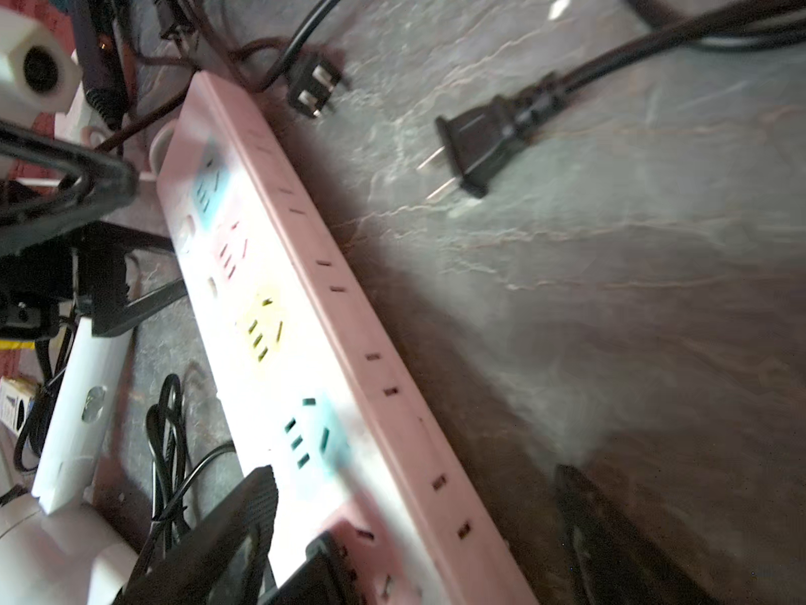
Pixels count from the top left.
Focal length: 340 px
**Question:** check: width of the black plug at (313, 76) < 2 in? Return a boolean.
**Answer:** True

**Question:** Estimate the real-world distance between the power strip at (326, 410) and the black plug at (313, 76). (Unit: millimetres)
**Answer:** ~146 mm

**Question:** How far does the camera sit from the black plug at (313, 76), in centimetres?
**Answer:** Roughly 16.5 cm from the viewpoint.

